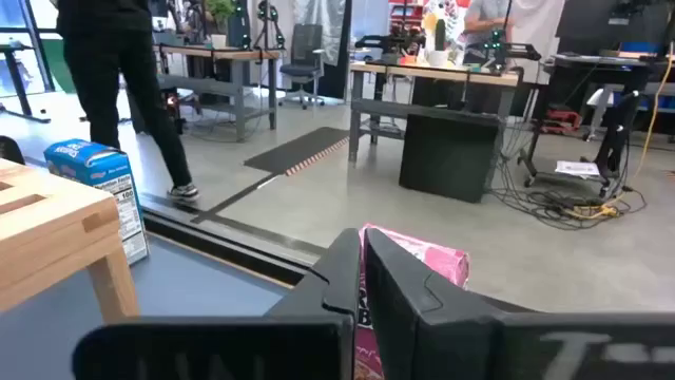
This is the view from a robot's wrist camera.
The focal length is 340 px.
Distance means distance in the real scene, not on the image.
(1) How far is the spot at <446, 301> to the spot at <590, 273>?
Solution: 211 cm
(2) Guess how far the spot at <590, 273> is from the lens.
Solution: 170 cm
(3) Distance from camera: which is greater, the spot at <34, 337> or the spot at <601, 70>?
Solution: the spot at <601, 70>
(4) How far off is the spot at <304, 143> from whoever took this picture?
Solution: 319 cm
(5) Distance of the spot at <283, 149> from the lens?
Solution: 302 cm
